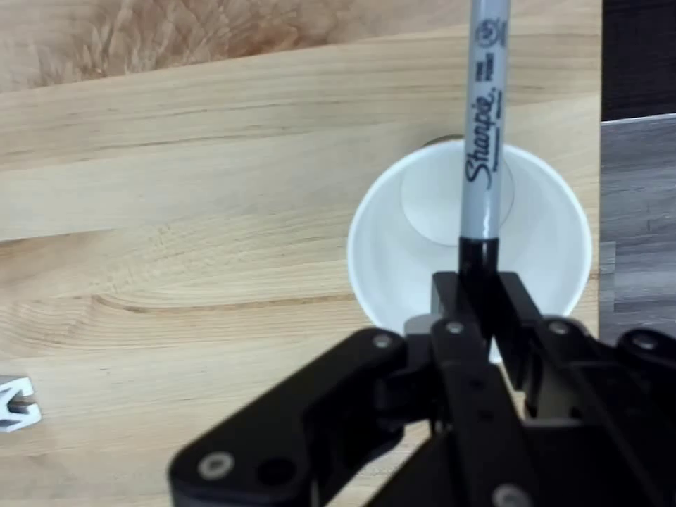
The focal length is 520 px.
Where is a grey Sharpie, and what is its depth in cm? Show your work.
Pixel: (484, 127)
Opposite edges: (465, 136), (503, 138)
Span in the image = √((503 − 465)² + (138 − 136)²) = 38 px
Actual span ≈ 1.2 cm
Depth = focal length × actual span ÷ span in the image = 520 × 1.2 ÷ 38 = 16.4 cm
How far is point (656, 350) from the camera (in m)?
0.117
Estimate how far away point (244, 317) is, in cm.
33.1
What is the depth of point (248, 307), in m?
0.328
